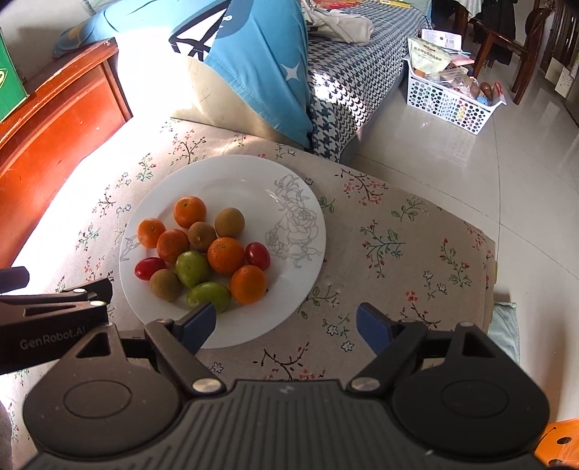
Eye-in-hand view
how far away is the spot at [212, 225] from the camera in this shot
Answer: about 25.6 cm
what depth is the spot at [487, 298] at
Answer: about 20.9 cm
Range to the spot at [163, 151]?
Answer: about 32.5 cm
